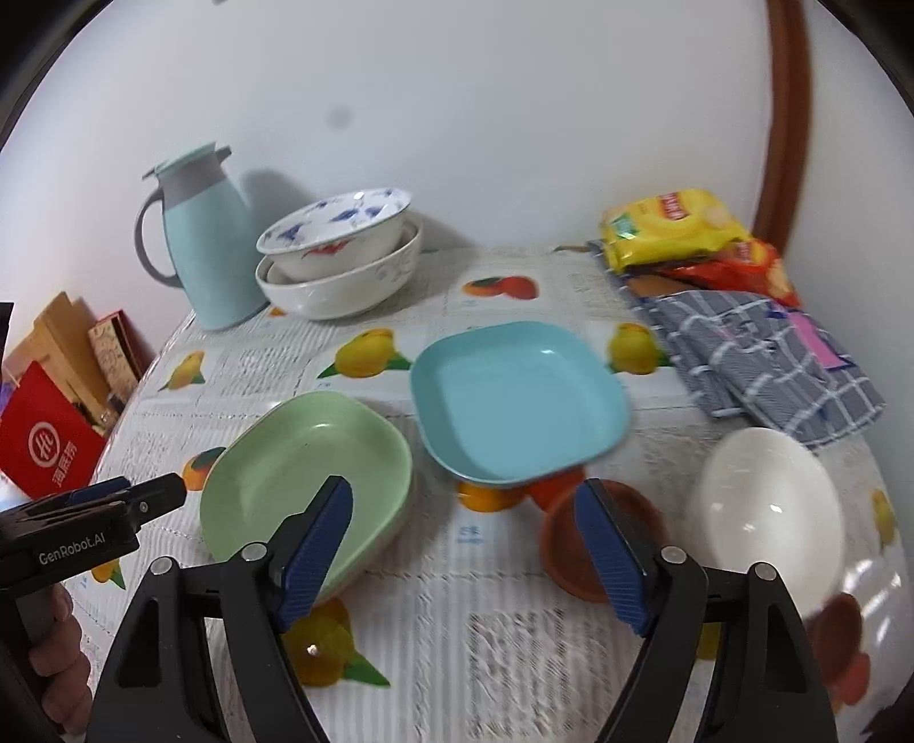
What is the distance between the camera and the jug, in cm? Answer: 30.1
Looking at this photo, what's the depth of the cloth at (x=741, y=352), in cm? Answer: 21.0
Tell me if the blue plate at (x=515, y=403) would slide into a 30 cm opening without touching the sides. Return a boolean. Answer: True
Depth reading at the green plate at (x=312, y=437), in cm? Answer: 24.3
Checking: how far is the blue plate at (x=515, y=403) from my camera right now, in cm? Answer: 25.8
